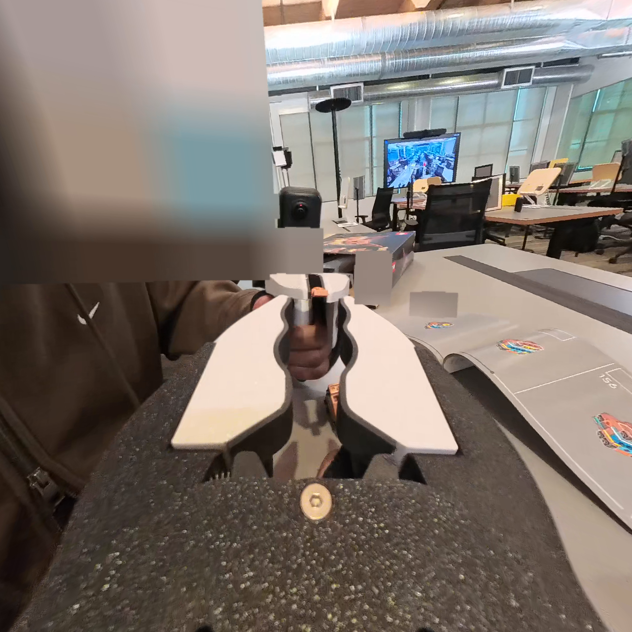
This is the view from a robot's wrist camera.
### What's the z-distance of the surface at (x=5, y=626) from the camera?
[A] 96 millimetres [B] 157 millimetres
[B]

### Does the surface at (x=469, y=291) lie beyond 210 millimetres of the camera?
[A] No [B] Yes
[B]

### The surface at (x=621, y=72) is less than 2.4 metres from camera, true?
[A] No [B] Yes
[A]

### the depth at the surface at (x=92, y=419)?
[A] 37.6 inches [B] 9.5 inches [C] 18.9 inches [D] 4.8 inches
[B]

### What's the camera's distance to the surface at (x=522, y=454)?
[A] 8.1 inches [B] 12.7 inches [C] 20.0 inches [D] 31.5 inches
[A]

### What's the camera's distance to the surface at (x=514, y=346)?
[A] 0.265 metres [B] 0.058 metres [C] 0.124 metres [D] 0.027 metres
[A]

